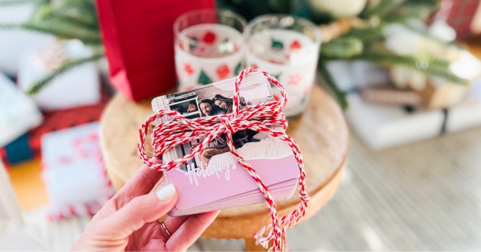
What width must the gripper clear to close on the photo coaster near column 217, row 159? 0.103 m wide.
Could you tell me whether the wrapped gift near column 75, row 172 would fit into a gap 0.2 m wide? Yes
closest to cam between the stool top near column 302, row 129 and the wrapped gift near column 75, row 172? Should be the stool top.
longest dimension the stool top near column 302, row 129 Roughly 0.267 m at its longest.
